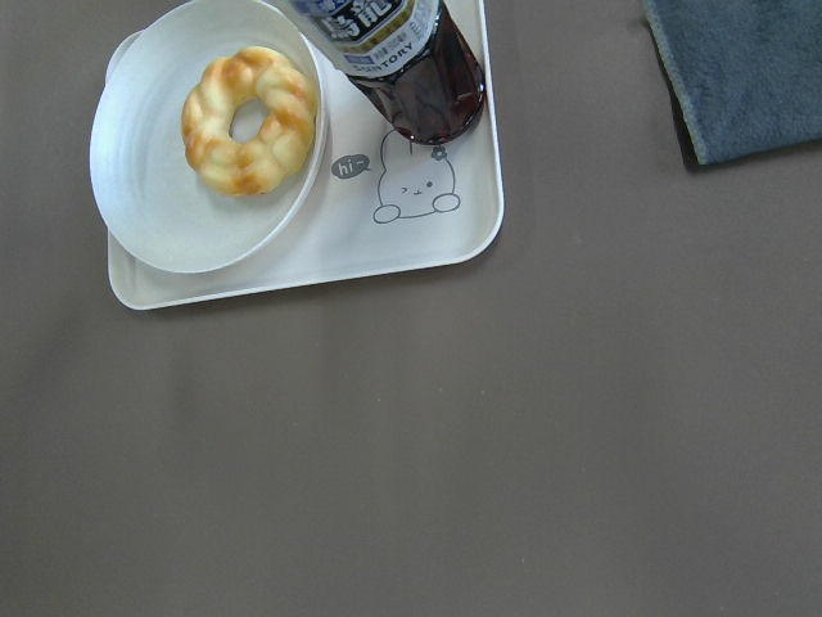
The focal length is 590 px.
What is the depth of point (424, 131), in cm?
35.9
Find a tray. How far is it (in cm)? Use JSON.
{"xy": [343, 237], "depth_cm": 40.0}
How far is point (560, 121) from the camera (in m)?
0.358
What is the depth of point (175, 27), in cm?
45.4
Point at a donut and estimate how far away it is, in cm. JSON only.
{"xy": [252, 167], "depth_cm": 40.0}
